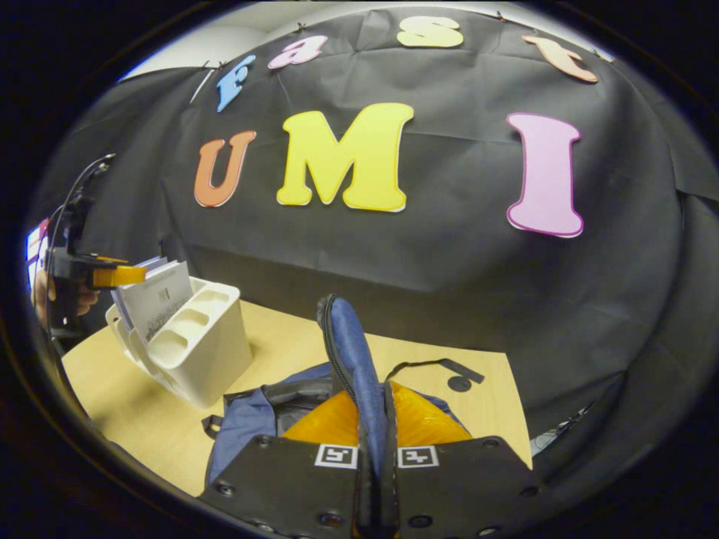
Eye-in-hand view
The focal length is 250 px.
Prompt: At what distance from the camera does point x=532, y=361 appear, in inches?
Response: It's roughly 18.4 inches from the lens.

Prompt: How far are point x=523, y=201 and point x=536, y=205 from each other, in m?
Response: 0.029 meters

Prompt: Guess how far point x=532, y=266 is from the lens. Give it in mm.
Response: Around 419 millimeters.

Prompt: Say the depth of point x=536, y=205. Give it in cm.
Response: I'd say 37.0 centimeters.

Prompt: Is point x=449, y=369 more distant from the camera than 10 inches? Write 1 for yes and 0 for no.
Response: 1

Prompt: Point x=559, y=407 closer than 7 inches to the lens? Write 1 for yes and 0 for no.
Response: 0

